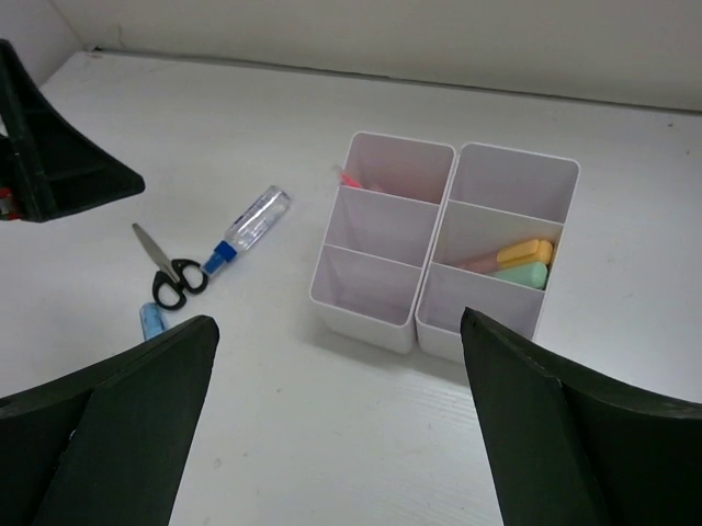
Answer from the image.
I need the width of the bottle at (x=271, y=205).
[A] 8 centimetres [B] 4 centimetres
[B]
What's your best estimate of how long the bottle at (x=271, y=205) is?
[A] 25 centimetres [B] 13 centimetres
[B]
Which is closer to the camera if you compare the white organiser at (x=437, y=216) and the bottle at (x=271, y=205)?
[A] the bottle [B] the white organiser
[B]
